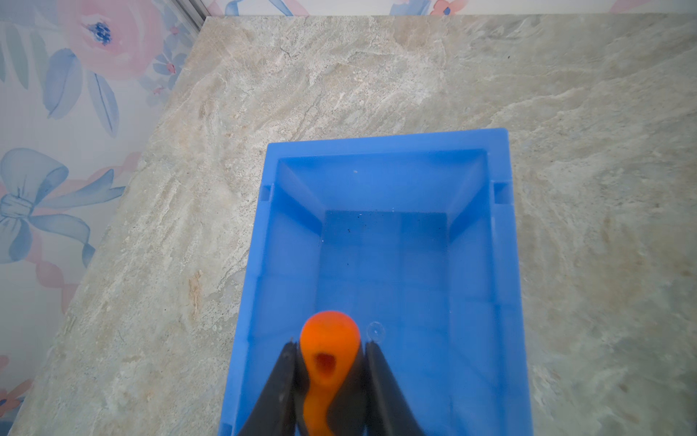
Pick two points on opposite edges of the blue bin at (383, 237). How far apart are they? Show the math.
Actual size ≈ 15.2 cm
Edges: (244, 282), (519, 282)
Apparent size = 519 − 244 = 275 px
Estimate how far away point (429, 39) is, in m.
0.296
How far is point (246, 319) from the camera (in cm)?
15.2
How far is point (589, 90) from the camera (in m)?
0.229
